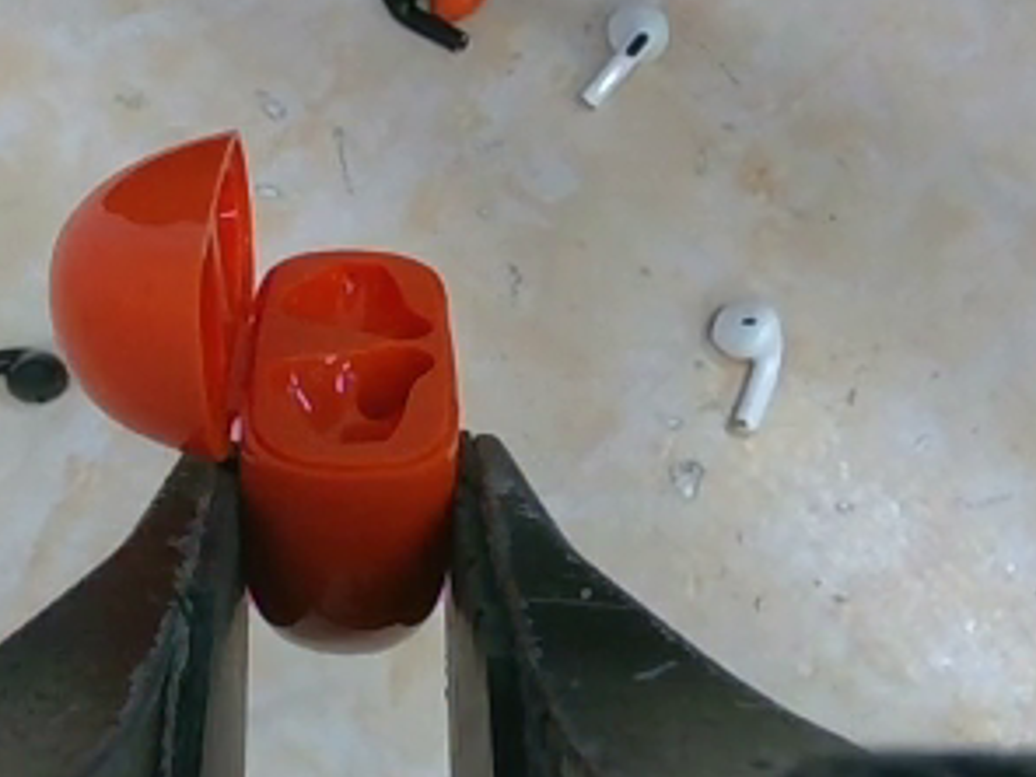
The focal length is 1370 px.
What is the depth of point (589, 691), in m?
0.09
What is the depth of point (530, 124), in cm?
36.9
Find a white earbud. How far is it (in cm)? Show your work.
Pixel: (747, 330)
Edges: (738, 306), (763, 416)
Apparent span = sqrt((763 - 738)^2 + (416 - 306)^2) = 113 px
Actual span: about 2.8 cm
Depth = focal length * actual span / apparent span = 1370 * 2.8 / 113 = 33.9 cm
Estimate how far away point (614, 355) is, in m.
0.35
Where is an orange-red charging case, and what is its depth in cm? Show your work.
Pixel: (313, 372)
Edges: (132, 170), (447, 567)
Apparent span = sqrt((447 - 132)^2 + (567 - 170)^2) = 507 px
Actual span: about 5.1 cm
Depth = focal length * actual span / apparent span = 1370 * 5.1 / 507 = 13.8 cm
